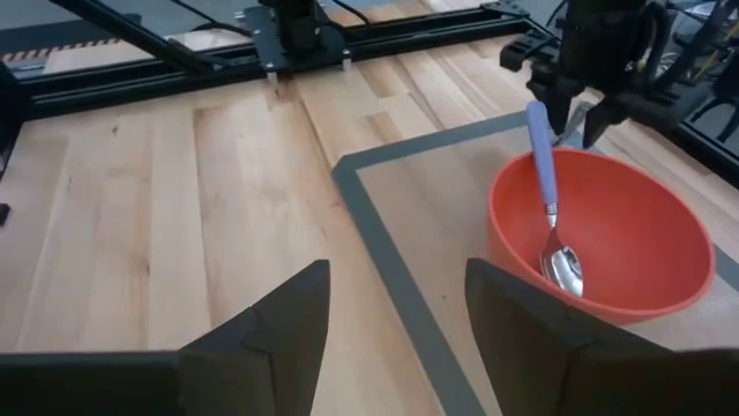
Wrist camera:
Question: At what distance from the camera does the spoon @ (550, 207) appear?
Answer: 297 millimetres

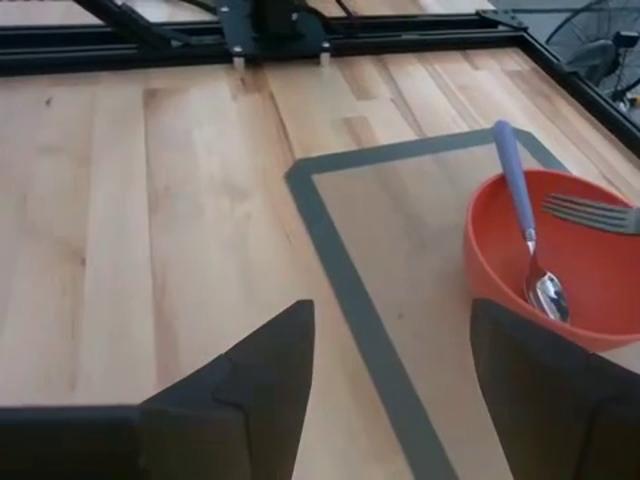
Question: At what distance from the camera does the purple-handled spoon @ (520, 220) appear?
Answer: 318 millimetres

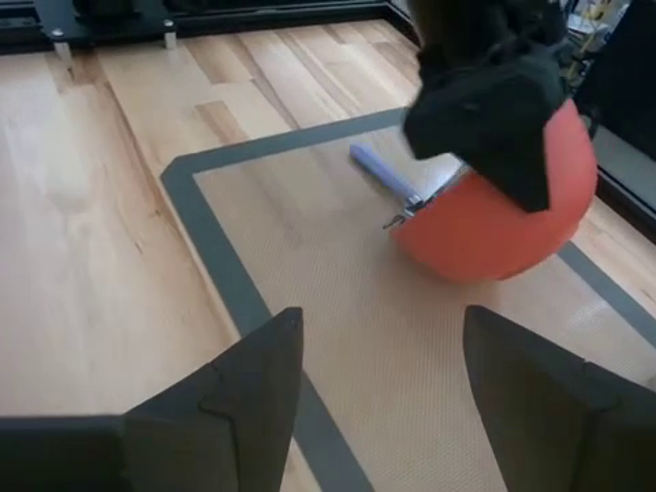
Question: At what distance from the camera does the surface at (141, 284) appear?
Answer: 303 millimetres

